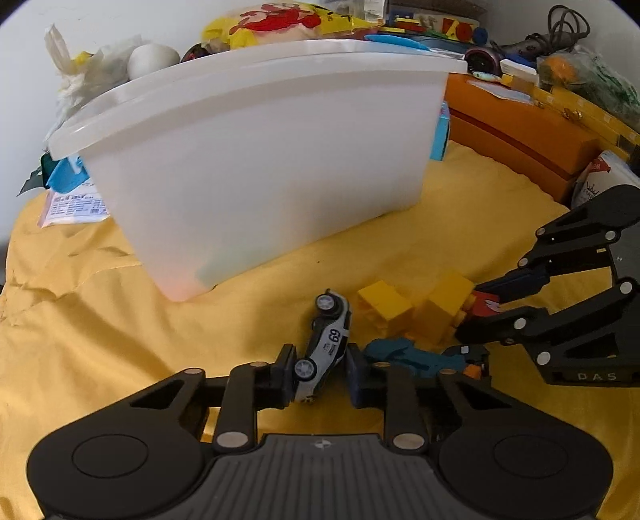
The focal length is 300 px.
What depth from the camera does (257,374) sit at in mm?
100

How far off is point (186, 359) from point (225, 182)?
0.343ft

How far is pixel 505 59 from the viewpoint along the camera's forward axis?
12.29 inches

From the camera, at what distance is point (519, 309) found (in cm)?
13.1

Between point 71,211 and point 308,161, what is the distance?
29.4 centimetres

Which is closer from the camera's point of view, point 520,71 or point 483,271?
point 483,271

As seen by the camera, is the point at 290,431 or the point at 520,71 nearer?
the point at 290,431

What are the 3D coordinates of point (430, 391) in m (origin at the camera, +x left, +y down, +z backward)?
(-0.037, 0.035, -0.089)

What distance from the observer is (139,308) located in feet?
0.607

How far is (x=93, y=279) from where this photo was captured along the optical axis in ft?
0.662

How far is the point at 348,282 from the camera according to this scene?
199 millimetres

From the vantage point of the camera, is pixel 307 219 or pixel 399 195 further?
pixel 399 195

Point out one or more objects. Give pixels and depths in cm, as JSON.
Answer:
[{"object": "white plastic bin", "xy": [256, 160], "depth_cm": 15.0}, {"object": "orange box", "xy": [520, 132], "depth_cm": 26.9}]

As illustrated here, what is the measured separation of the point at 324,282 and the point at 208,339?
84 mm

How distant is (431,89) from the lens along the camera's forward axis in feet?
0.550

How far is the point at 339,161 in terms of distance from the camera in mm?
180

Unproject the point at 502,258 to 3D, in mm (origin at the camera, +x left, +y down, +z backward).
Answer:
(-148, -21, -209)

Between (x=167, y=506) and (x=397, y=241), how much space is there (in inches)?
8.68
